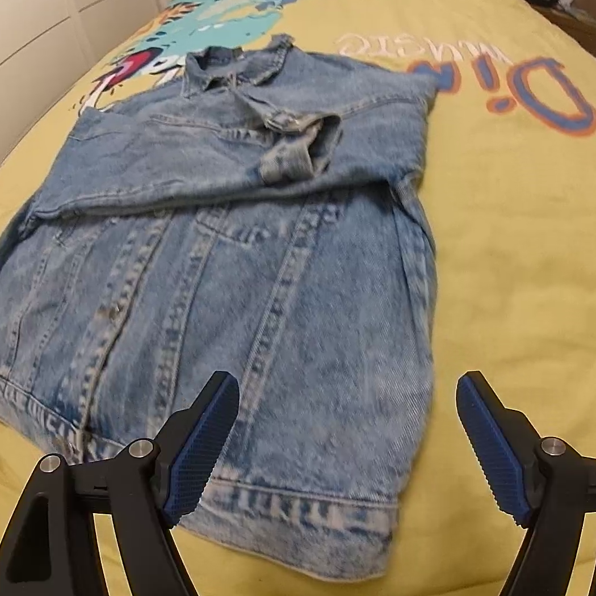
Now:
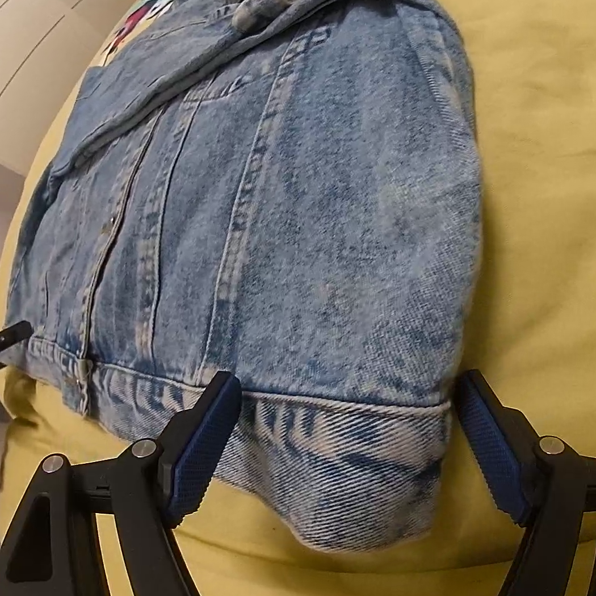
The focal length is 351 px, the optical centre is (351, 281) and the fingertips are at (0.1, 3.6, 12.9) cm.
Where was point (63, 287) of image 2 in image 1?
[45, 345]
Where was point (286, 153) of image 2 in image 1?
[299, 323]
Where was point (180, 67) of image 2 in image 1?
[200, 186]
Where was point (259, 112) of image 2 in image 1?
[274, 274]
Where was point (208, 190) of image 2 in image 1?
[226, 327]
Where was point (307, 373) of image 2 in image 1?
[314, 481]
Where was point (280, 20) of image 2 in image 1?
[300, 187]
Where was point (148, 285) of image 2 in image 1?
[163, 389]
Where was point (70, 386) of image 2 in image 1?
[56, 446]
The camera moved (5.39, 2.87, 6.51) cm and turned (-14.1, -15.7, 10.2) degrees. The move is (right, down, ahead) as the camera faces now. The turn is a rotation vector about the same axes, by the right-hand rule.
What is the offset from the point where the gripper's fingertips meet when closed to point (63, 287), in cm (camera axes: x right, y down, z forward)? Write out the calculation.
Same point in image 1: (45, 345)
Lens distortion: significant, but it mostly cancels in the depth
Corrected for the turn = (45, 345) rotated by (14.1, 15.7, -10.2) degrees = (195, 290)
Disparity in x = 195 - 63 = 132 px
Pixels from centre = 195 - 351 = -156 px
Depth = (focal length · move right - pixels from centre · move ahead) / disparity = (351 · 5.39 - (-156) · 6.51) / 132 = (1891.89 - (-1015.56)) / 132 = 2907.45 / 132 = 22.0 cm
Right of the camera ≈ -24.1 cm
Down from the camera ≈ 0.5 cm
From the fingertips = (right, down, depth) - fingertips = (-24.1, 0.5, 22.0) - (0.1, 3.6, 12.9) = (-24.2, -3.1, 9.1) cm
Between the fingers? no
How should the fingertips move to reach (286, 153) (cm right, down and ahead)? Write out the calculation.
Same point in image 1: (299, 323)
Lens distortion: small
Corrected for the turn = (299, 323) rotated by (14.1, 15.7, -10.2) degrees = (396, 236)
Disparity in x = 396 - 286 = 110 px
Pixels from centre = 396 - 351 = 45 px
Depth = (focal length · move right - pixels from centre · move ahead) / disparity = (351 · 5.39 - 45 · 6.51) / 110 = (1891.89 - 292.95) / 110 = 1598.94 / 110 = 14.5 cm
Right of the camera ≈ -2.8 cm
Down from the camera ≈ -5.6 cm
From the fingertips = (right, down, depth) - fingertips = (-2.8, -5.6, 14.5) - (0.1, 3.6, 12.9) = (-2.9, -9.2, 1.6) cm
Between the fingers? no
